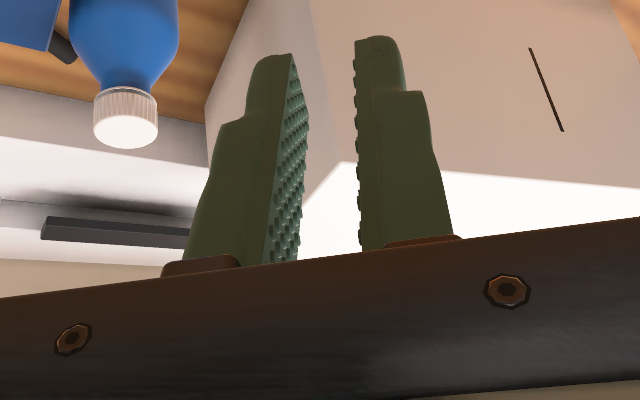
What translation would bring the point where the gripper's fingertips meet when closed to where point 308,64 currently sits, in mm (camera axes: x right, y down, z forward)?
(-10, -56, 215)

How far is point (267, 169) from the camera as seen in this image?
0.354 feet

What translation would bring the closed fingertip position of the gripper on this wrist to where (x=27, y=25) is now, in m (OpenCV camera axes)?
(-0.160, -0.062, 0.154)

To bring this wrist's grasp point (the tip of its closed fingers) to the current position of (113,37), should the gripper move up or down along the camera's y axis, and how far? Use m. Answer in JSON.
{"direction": "up", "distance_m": 0.053}

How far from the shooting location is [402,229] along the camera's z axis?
0.09 meters

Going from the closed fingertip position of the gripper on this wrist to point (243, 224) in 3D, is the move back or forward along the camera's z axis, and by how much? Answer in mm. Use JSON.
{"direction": "back", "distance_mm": 53}

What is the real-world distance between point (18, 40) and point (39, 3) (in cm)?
3.3

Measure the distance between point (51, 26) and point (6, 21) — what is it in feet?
0.07

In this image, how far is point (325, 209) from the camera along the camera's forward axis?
0.37 m

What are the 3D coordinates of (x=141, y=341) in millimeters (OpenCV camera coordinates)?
(-21, 16, 65)

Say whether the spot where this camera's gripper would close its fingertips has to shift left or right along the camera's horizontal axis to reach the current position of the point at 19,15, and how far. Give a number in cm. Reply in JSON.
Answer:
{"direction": "left", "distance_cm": 16.1}

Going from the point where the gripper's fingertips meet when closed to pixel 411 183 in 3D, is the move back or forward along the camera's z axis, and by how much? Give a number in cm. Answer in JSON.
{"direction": "back", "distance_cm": 5.5}

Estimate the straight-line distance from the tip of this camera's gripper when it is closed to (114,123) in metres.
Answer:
0.17

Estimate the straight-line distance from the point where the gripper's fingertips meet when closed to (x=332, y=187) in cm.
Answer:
19.6

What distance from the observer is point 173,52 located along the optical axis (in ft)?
1.07

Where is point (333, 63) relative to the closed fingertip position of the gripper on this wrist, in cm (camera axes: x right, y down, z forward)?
(0.6, -5.3, 20.2)

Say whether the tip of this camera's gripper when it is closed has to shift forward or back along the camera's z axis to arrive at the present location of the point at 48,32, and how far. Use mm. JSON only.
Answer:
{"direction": "forward", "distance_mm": 161}

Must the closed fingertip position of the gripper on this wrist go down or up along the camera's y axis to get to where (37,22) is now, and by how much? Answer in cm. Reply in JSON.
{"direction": "up", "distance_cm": 6.3}

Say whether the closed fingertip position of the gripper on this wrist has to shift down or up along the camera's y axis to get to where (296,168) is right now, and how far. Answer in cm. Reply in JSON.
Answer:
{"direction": "down", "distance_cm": 2.5}

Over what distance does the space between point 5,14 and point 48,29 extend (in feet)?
0.07
